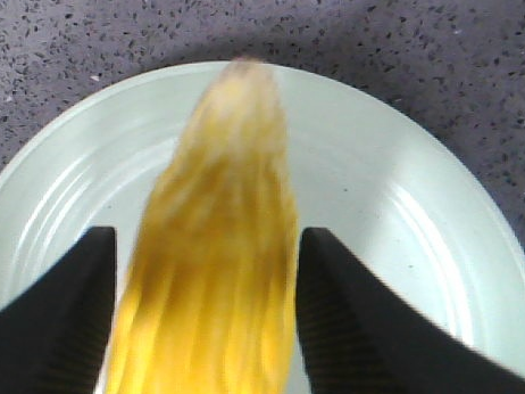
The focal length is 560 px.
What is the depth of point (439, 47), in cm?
19.3
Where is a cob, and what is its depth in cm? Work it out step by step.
Location: (203, 330)
Edges: (139, 234), (296, 255)
Size in pixels = √((296 - 139)² + (255 - 234)²) = 158 px
Physical size ≈ 3.5 cm
Distance from the camera = focal length × physical size / size in pixels = 560 × 3.5 / 158 = 12.4 cm
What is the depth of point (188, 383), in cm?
11.8
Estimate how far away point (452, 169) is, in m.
0.164
